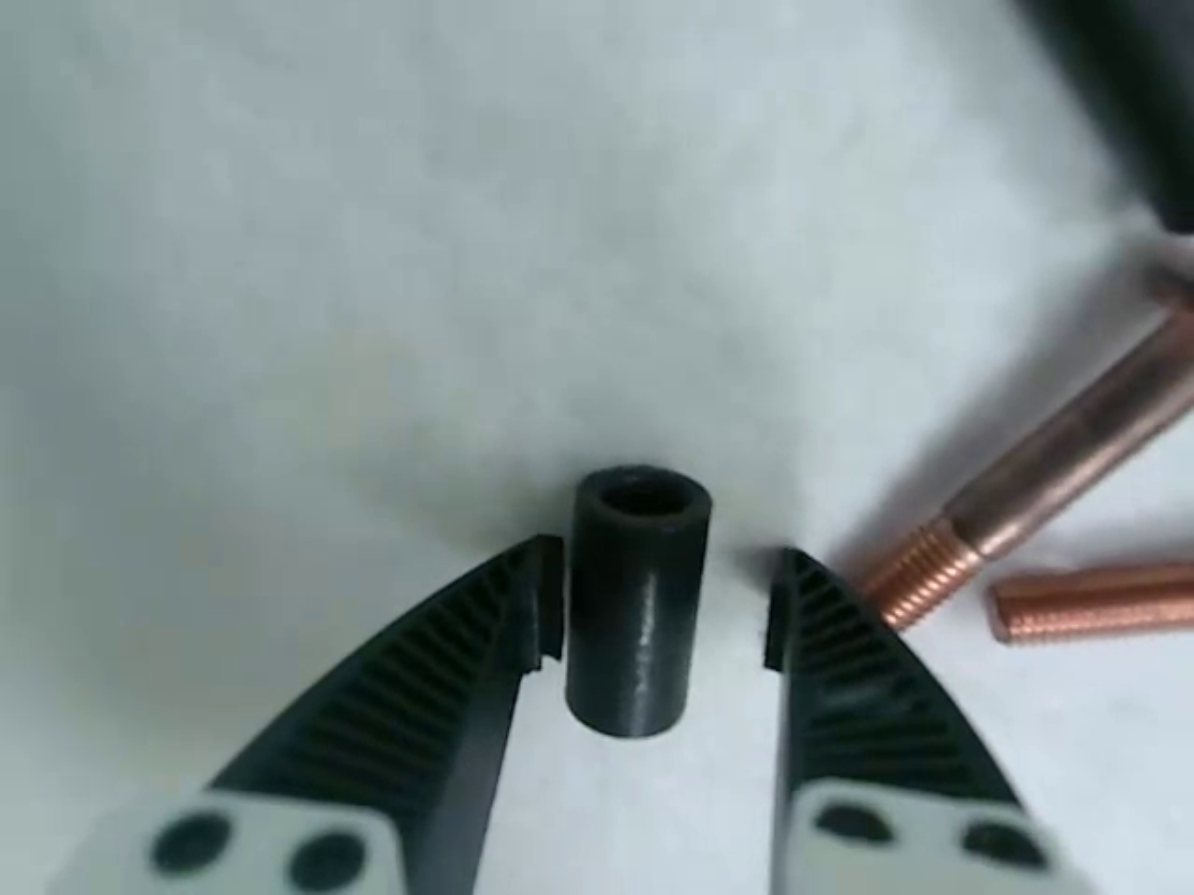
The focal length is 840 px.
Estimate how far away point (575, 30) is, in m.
0.101
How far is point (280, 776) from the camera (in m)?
0.087
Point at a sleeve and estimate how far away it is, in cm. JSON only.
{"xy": [640, 597], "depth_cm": 12.0}
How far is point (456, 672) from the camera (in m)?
0.101
